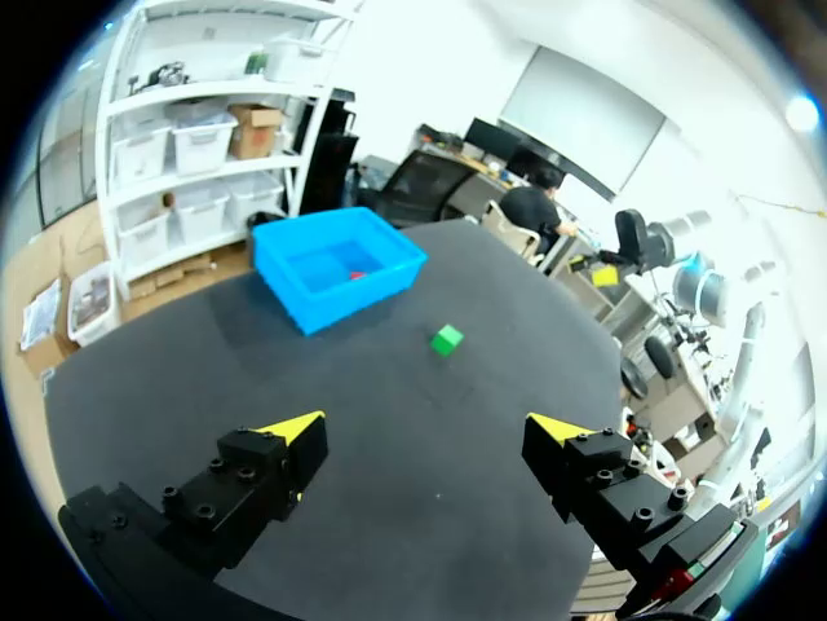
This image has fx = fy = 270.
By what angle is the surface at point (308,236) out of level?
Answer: About 85 degrees.
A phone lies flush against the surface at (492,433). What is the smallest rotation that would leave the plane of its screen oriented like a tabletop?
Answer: About 0 degrees.
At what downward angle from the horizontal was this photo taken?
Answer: About 39 degrees.
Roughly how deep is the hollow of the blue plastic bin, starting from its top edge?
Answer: About 6.8 cm.
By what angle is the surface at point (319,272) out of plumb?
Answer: About 88 degrees.
